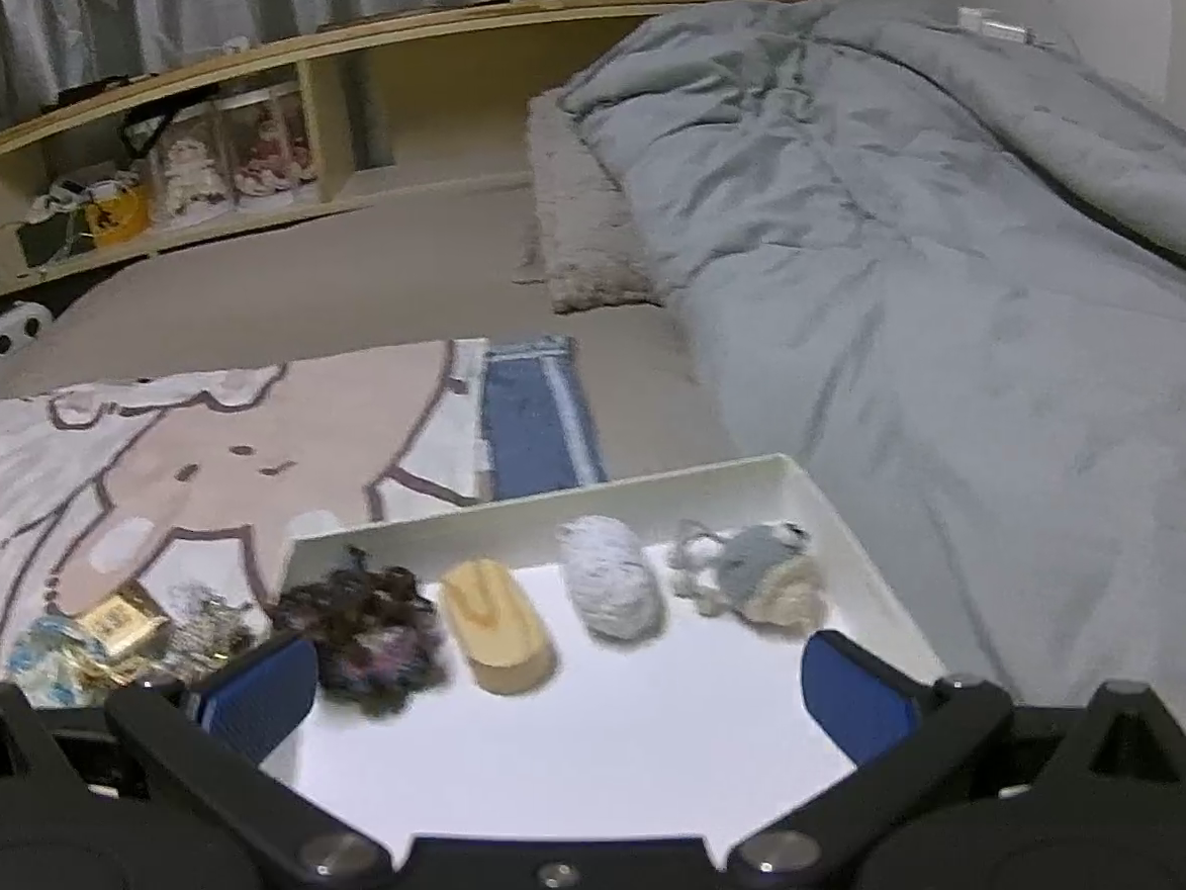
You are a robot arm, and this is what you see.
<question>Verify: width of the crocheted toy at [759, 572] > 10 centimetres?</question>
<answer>No</answer>
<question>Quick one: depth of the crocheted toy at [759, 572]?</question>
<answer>Approximately 38.5 centimetres</answer>
